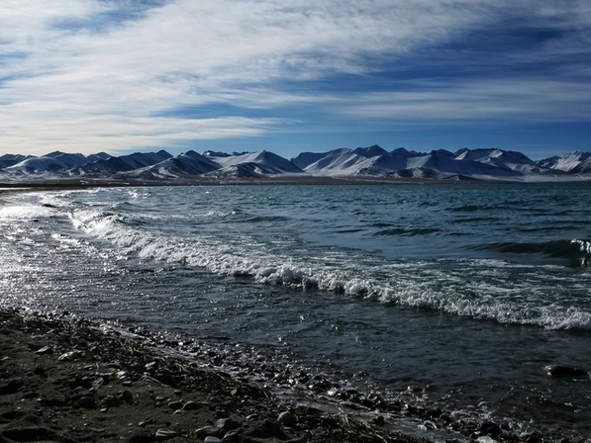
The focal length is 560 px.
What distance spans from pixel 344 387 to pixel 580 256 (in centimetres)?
1252

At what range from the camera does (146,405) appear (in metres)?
5.12

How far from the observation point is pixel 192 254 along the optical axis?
1678 cm

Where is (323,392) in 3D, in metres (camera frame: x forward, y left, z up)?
(6.27, -0.31, -1.92)

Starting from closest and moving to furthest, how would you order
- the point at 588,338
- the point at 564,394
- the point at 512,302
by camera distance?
the point at 564,394 → the point at 588,338 → the point at 512,302

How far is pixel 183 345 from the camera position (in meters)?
8.10

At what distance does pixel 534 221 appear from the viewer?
1138 inches

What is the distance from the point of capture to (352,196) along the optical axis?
74.0 metres

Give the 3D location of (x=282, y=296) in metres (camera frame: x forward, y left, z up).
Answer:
(11.59, 0.27, -1.55)

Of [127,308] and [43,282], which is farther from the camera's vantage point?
[43,282]

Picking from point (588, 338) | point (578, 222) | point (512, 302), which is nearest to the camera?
point (588, 338)

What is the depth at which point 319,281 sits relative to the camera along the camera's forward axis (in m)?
12.5

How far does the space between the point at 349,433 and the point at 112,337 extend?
4.39 m

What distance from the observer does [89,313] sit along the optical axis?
390 inches

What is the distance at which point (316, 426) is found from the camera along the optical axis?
16.4ft

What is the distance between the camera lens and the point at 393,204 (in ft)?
166

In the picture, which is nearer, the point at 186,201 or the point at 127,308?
the point at 127,308

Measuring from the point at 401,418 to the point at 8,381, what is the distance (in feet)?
12.8

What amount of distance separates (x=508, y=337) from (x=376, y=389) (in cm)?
307

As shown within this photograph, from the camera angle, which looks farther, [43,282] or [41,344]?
[43,282]

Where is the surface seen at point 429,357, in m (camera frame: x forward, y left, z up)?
(7.44, -1.80, -1.83)

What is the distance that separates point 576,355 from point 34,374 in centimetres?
675

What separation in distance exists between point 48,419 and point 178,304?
6154 mm
